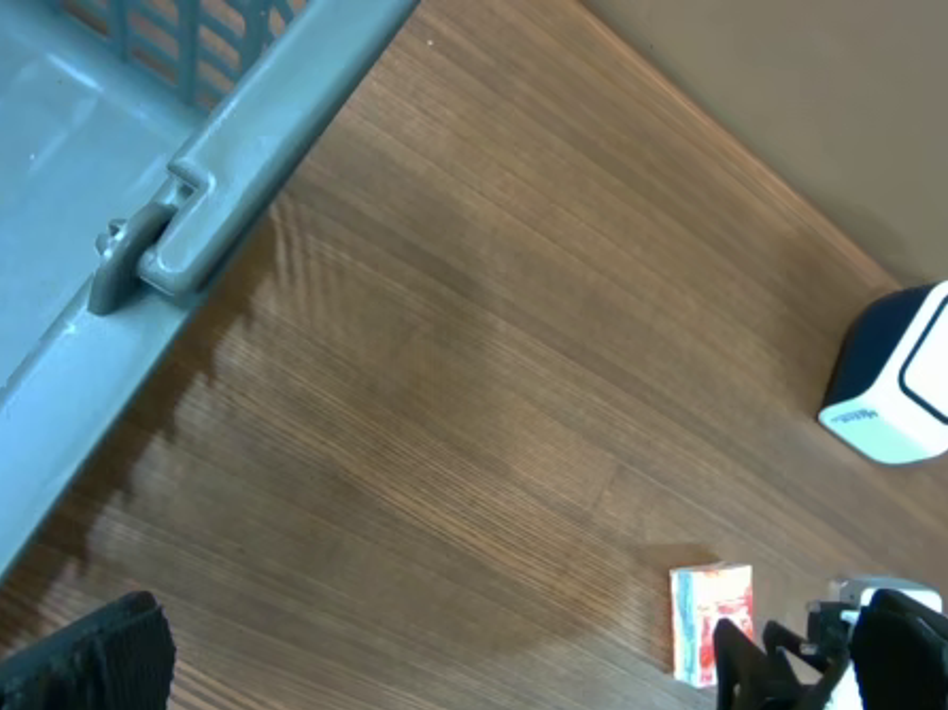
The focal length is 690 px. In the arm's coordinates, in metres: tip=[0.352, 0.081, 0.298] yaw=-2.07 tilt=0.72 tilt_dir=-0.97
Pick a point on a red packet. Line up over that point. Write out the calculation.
Red packet: pixel (711, 587)
Where the gripper would land: (301, 534)
Gap right in the picture ≈ 0.257 m
Gap up in the picture ≈ -0.034 m
Picture right, in the arm's axes = (cos(yaw), sin(yaw)) = (cos(-2.07), sin(-2.07)) = (-0.479, -0.878)
Picture up, in the arm's axes = (-sin(yaw), cos(yaw)) = (0.878, -0.479)
Move = gap right × picture right + gap up × picture up = 0.257 × (-0.479, -0.878) + (-0.034) × (0.878, -0.479) = (-0.153, -0.209) m
Goal = tip + move = (0.352, 0.081) + (-0.153, -0.209) = (0.199, -0.128) m
Length of the move = √((-0.153)² + (-0.209)²) = 0.259 m
Lined up to begin with (within 0.02 m)? 0.259 ≥ 0.02, so no
